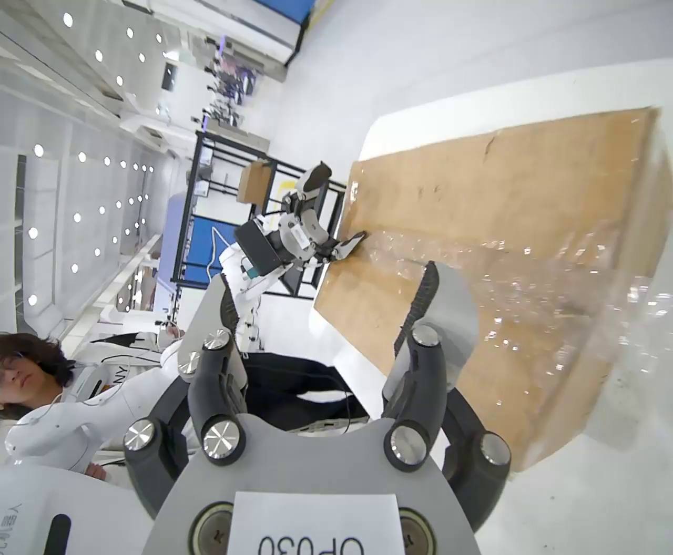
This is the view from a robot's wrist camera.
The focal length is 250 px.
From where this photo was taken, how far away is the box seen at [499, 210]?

7.1 inches

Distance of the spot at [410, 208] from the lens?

10.4 inches

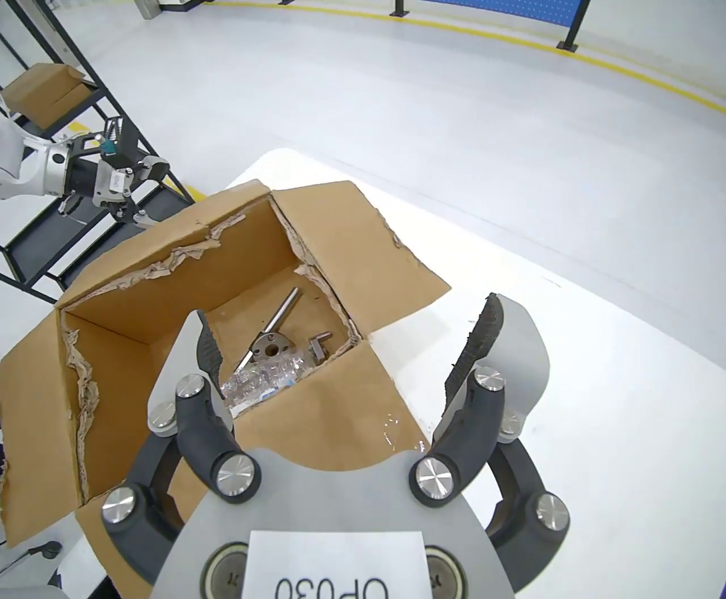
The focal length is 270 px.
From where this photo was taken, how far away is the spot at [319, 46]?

84.1 inches

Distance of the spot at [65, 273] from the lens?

52.5 inches

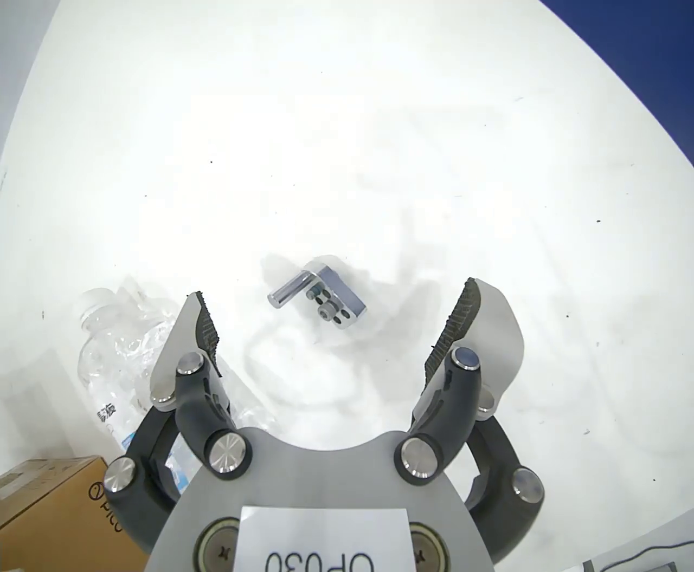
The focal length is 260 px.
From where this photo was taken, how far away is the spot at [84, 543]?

8.7 inches

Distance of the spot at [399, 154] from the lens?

5.4 inches

